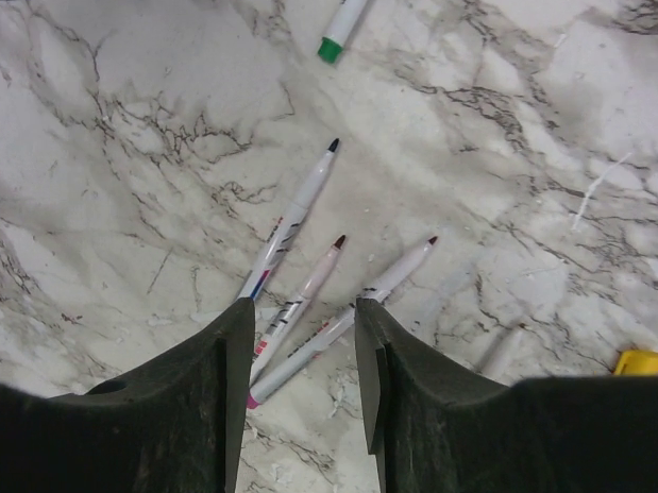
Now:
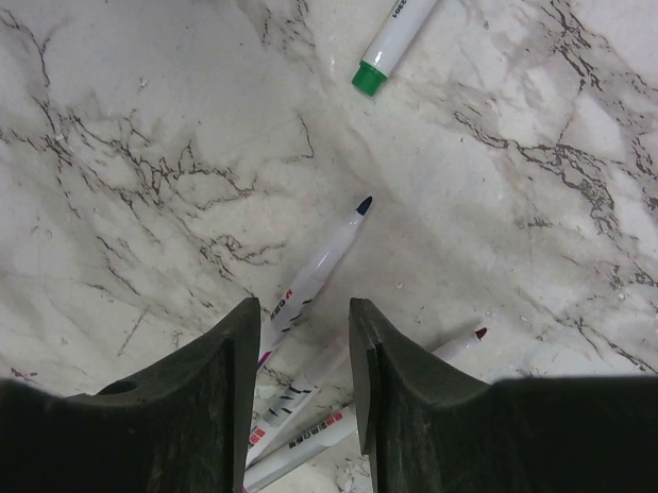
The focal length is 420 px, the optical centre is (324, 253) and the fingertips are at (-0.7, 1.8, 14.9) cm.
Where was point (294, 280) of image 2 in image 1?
[284, 211]
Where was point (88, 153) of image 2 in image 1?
[127, 128]
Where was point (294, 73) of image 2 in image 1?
[277, 53]
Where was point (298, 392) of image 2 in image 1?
[292, 304]
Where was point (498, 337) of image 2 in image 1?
[448, 245]
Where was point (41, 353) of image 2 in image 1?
[86, 297]
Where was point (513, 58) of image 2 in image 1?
[433, 27]
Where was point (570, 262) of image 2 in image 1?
[496, 178]
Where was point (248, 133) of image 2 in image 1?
[245, 101]
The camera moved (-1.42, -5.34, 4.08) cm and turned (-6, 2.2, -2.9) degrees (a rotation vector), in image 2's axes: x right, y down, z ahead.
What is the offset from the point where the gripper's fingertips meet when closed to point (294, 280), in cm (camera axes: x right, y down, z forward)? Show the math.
In image 1: (284, 211)
Lens distortion: small
With the camera's turn undone = (284, 211) rotated by (6, -2.2, 2.9) degrees = (270, 163)
Disparity in y = 163 - 280 = -117 px
Pixels from centre = 163 - 253 = -90 px
Depth = (focal length * move down - pixels from centre * move ahead) / disparity = (420 * (-5.34) - (-90) * 4.08) / (-117) = (-2242.8 - (-367.2)) / (-117) = -1875.6 / (-117) = 16.0 cm
Right of the camera = (x - centre x) * depth / focal length = (294 - 324) * 16.0 / 420 = -1.1 cm
Down from the camera = (y - centre y) * depth / focal length = (280 - 253) * 16.0 / 420 = 1.0 cm
From the fingertips = (right, down, depth) - fingertips = (-1.1, 1.0, 16.0) - (-0.7, 1.8, 14.9) = (-0.4, -0.8, 1.1) cm
Would closing now pinch that exact spot? maybe
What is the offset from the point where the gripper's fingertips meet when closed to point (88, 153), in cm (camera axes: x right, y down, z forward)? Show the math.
In image 1: (127, 128)
Lens distortion: small
With the camera's turn undone = (127, 128) rotated by (6, -2.2, 2.9) degrees = (107, 64)
Disparity in y = 64 - 153 = -89 px
Pixels from centre = 64 - 253 = -189 px
Depth = (focal length * move down - pixels from centre * move ahead) / disparity = (420 * (-5.34) - (-189) * 4.08) / (-89) = (-2242.8 - (-771.12)) / (-89) = -1471.68 / (-89) = 16.5 cm
Right of the camera = (x - centre x) * depth / focal length = (88 - 324) * 16.5 / 420 = -9.3 cm
Down from the camera = (y - centre y) * depth / focal length = (153 - 253) * 16.5 / 420 = -3.9 cm
From the fingertips = (right, down, depth) - fingertips = (-9.3, -3.9, 16.5) - (-0.7, 1.8, 14.9) = (-8.6, -5.7, 1.6) cm
Would closing now pinch that exact spot? no
